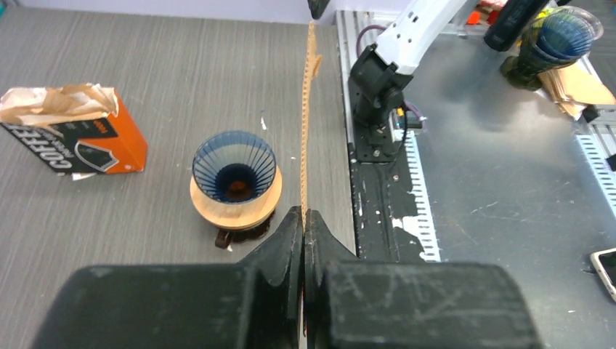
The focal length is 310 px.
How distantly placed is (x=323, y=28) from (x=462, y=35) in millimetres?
330

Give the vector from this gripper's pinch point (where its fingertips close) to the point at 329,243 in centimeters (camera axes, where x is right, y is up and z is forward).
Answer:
(0.9, -0.3, -5.1)

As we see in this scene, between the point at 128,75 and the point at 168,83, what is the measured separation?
3.09 inches

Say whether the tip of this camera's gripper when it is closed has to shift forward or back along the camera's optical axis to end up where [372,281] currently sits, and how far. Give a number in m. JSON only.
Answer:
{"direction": "back", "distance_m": 0.116}

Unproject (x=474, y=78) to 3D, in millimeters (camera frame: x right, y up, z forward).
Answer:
(361, 211, 674)

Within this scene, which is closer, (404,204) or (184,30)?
(404,204)

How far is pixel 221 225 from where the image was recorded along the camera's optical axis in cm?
39.1

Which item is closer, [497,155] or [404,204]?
[404,204]

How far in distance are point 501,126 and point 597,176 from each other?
191mm

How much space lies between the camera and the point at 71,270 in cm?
43.8

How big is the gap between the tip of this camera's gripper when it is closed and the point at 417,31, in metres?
0.378

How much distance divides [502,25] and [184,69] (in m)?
0.681

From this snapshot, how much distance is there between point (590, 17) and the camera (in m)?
0.599

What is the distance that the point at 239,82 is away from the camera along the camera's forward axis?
619 millimetres

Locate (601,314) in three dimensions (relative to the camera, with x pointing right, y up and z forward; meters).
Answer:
(0.443, -0.208, 0.469)

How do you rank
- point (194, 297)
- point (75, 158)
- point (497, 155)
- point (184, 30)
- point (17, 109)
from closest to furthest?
point (194, 297) < point (17, 109) < point (75, 158) < point (497, 155) < point (184, 30)

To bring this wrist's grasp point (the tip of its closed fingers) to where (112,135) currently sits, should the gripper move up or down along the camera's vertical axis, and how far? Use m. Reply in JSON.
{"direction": "up", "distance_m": 0.074}

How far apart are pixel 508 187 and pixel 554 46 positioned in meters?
0.287

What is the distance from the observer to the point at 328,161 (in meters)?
0.554

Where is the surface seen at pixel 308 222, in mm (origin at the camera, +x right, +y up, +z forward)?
(0, -18, 122)

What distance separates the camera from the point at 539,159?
23.29 inches

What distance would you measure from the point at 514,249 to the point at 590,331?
0.143m

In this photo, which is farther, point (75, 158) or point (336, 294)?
point (75, 158)

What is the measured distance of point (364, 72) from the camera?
0.483 meters

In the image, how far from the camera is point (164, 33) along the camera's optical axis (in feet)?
2.177

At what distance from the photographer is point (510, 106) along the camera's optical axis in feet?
2.118

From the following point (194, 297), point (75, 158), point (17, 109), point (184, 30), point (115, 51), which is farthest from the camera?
point (184, 30)
